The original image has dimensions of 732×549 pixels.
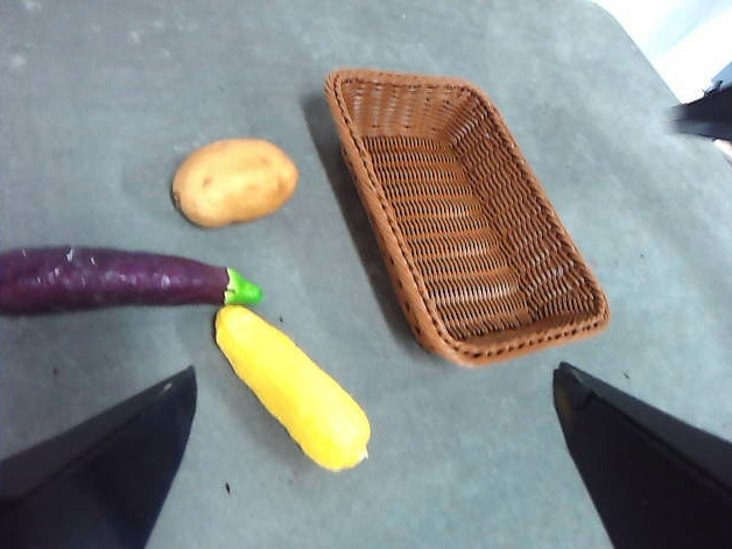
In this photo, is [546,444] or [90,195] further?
[546,444]

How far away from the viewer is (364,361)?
412 mm

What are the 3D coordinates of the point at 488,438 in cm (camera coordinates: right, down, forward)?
(9.8, 13.1, 42.1)

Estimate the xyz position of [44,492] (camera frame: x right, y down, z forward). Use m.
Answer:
(-0.047, 0.032, 0.079)

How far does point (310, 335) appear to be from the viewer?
406 millimetres

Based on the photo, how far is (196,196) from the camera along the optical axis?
38.7cm

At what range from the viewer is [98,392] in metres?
0.33

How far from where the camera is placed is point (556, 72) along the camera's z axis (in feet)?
2.66

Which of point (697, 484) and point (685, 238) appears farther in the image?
point (685, 238)

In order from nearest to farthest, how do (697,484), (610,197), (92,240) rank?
(697,484) < (92,240) < (610,197)

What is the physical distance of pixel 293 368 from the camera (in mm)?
339

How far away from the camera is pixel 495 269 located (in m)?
0.51

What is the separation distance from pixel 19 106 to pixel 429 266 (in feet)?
1.16

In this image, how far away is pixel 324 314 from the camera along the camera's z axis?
42.1cm

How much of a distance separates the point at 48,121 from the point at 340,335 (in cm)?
27.8

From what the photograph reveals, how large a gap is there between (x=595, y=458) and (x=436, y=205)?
434mm

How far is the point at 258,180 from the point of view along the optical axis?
40.1 centimetres

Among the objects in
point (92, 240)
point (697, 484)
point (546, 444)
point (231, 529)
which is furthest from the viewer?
point (546, 444)

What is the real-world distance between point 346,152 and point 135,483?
1.389ft

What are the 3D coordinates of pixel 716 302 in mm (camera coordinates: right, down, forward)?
(435, 35, 652)

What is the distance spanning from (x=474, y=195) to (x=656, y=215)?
12.12 inches

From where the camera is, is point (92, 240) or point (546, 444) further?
point (546, 444)

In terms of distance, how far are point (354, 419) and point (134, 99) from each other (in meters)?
0.33
